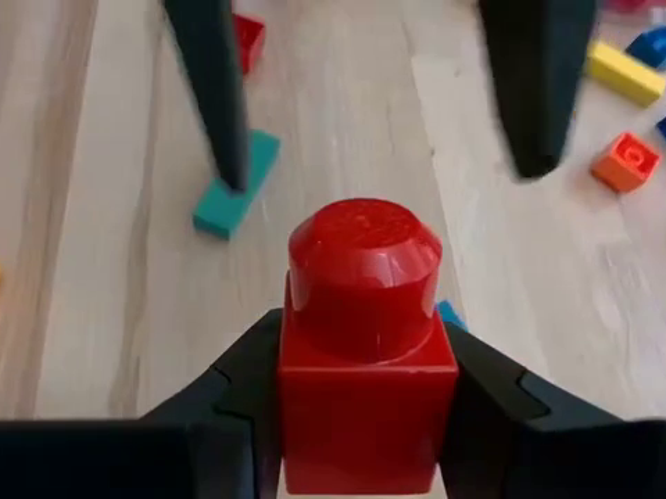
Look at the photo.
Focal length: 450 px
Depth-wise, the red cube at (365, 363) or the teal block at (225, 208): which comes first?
the red cube
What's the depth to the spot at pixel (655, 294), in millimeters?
312 mm
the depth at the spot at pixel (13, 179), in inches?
9.8 in
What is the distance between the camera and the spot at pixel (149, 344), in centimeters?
23.1 cm
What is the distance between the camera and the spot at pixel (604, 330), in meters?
0.292 m
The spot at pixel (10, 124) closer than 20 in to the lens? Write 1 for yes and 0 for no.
1
